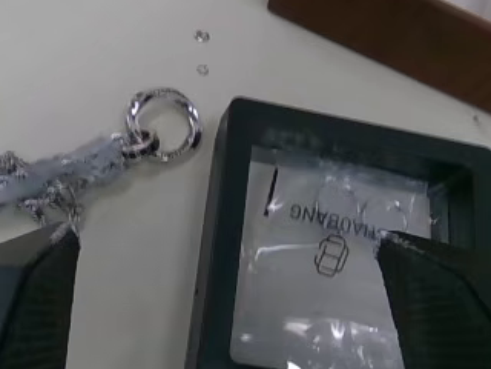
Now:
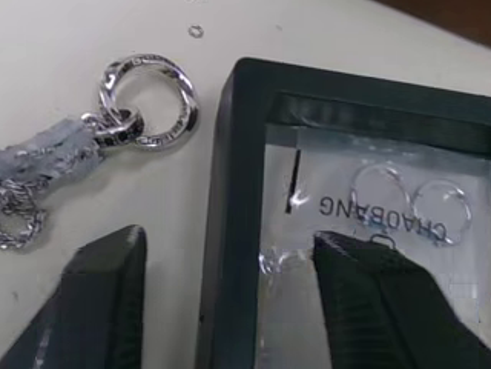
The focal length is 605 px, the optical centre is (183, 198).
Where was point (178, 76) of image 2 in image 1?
[187, 106]
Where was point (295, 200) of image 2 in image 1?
[272, 206]
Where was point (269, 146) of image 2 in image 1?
[253, 163]
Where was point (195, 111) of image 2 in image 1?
[199, 134]
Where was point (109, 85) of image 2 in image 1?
[134, 111]
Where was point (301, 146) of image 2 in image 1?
[279, 165]
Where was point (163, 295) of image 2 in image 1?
[168, 273]
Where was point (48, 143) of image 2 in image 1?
[86, 154]
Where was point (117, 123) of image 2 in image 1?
[139, 141]
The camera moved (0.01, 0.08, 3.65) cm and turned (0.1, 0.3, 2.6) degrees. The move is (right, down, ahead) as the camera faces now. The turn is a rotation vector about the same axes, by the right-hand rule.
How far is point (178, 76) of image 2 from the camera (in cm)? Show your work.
In image 1: (187, 106)
Lens distortion: small
Without the rotation = (187, 106) rotated by (-0.1, -0.3, -2.6) degrees = (180, 107)
Parallax in y = 107 - 76 = 31 px
Pixels from centre = 107 - 198 = -91 px
Depth = (focal length * move down - pixels from centre * move ahead) / parallax = (605 * 0.08 - (-91) * 3.65) / 31 = (48.4 - (-332.15)) / 31 = 380.55 / 31 = 12.3 cm
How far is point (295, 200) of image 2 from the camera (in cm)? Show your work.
In image 1: (272, 206)
Lens distortion: small
Without the rotation = (272, 206) rotated by (-0.1, -0.3, -2.6) degrees = (269, 203)
Parallax in x = 269 - 295 = -26 px
Pixels from centre = 269 - 183 = 86 px
Depth = (focal length * move right - pixels from centre * move ahead) / parallax = (605 * 0.01 - 86 * 3.65) / (-26) = (6.05 - 313.9) / (-26) = -307.85 / (-26) = 11.8 cm
